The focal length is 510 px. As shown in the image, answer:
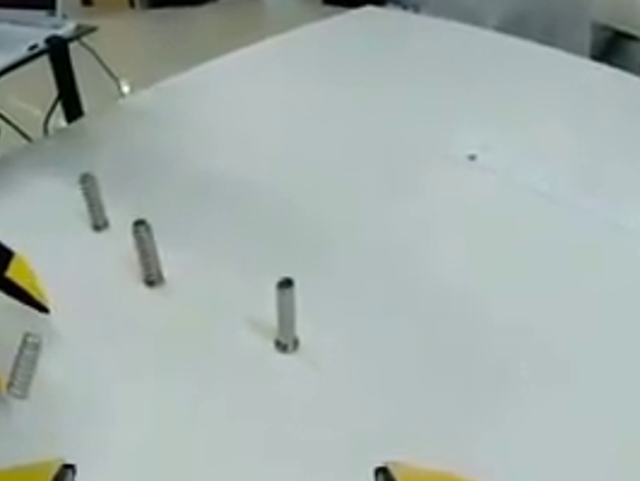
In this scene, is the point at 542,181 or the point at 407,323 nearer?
the point at 407,323

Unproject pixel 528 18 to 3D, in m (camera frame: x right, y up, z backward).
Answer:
(0.552, 0.551, -1.133)

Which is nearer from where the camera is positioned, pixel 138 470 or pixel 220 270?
pixel 138 470

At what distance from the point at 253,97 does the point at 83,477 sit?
556mm

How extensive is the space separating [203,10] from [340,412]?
4746mm

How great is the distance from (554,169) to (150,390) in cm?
48.7

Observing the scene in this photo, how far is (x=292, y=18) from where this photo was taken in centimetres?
396.7

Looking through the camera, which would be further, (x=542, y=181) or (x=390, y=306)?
(x=542, y=181)

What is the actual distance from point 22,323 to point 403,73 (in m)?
0.653

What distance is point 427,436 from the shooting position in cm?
28.9

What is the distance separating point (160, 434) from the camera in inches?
11.14

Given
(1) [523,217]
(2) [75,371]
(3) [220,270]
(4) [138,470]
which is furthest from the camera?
(1) [523,217]

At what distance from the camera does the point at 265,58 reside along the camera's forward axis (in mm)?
827

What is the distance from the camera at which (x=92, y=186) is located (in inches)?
16.30

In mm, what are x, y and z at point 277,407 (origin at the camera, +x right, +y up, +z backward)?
(-24, -103, -303)

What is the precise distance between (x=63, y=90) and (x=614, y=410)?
2.766 feet

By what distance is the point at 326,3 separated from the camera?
4.380 metres

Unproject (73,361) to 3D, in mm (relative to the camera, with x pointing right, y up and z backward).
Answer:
(-171, -87, -321)

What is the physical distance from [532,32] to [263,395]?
119.3cm

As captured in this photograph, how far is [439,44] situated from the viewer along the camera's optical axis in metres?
0.915

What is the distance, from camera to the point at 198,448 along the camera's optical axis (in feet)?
0.908

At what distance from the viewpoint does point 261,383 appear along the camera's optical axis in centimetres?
31.8

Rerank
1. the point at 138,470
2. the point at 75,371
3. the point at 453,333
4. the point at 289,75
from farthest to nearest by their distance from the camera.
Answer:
the point at 289,75, the point at 453,333, the point at 75,371, the point at 138,470
